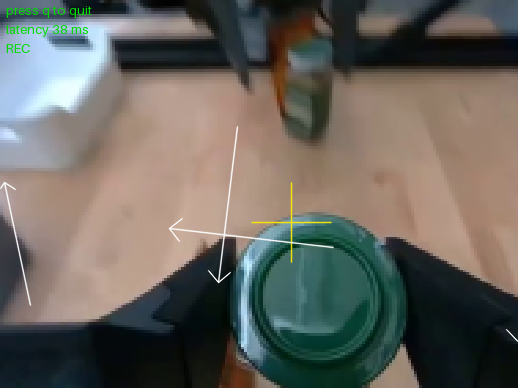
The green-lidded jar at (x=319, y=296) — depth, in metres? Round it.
0.08
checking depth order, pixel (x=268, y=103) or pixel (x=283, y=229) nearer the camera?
pixel (x=283, y=229)
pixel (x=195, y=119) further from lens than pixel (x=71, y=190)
yes
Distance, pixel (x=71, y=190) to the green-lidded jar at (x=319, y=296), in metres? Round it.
0.37
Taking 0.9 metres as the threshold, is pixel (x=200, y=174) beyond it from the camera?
no
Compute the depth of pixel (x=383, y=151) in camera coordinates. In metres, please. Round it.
0.40
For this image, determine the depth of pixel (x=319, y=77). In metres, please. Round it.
0.35
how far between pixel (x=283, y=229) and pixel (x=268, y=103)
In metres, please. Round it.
0.40
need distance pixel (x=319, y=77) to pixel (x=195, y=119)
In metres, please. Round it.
0.17
